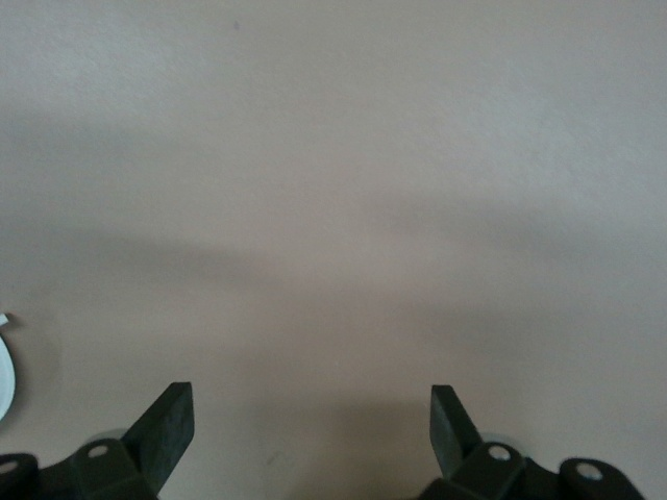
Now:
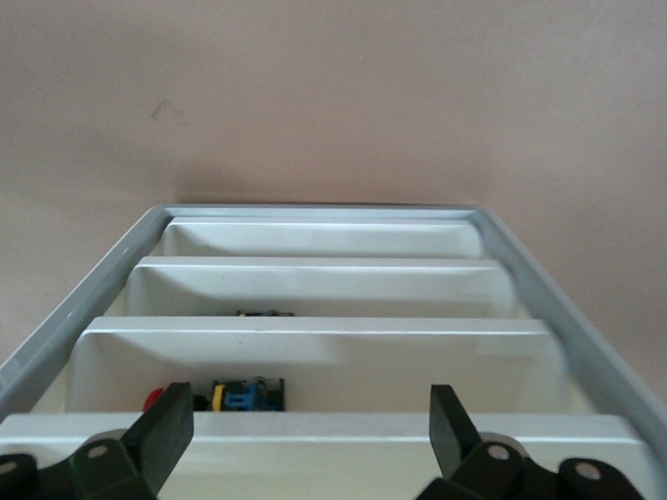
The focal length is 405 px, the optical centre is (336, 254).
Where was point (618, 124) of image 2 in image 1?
[624, 412]
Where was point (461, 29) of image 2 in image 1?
[494, 378]
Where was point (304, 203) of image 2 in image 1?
out of view
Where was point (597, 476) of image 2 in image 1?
on the gripper
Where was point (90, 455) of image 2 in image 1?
on the gripper
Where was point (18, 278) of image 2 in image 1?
out of view
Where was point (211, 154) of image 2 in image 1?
[314, 481]
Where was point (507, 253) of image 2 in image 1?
out of view
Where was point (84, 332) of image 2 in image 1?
out of view
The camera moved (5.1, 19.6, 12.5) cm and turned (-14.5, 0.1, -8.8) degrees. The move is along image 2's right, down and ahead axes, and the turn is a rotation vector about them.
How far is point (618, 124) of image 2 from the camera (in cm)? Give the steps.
Same point in image 1: (624, 412)
Lens distortion: small
Without the rotation = (624, 412) rotated by (14.5, -0.1, 8.8) degrees = (584, 341)
Parallax in y = 341 - 124 = 217 px
Pixels from centre = 341 - 254 = 87 px
Depth = (focal length * move down - pixels from centre * move ahead) / parallax = (405 * 19.6 - 87 * 12.5) / 217 = (7938 - 1087.5) / 217 = 6850.5 / 217 = 31.6 cm
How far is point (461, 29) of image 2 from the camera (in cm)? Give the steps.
Same point in image 1: (494, 378)
Lens distortion: small
Without the rotation = (494, 378) rotated by (14.5, -0.1, 8.8) degrees = (473, 293)
Parallax in y = 293 - 29 = 264 px
Pixels from centre = 293 - 254 = 39 px
Depth = (focal length * move down - pixels from centre * move ahead) / parallax = (405 * 19.6 - 39 * 12.5) / 264 = (7938 - 487.5) / 264 = 7450.5 / 264 = 28.2 cm
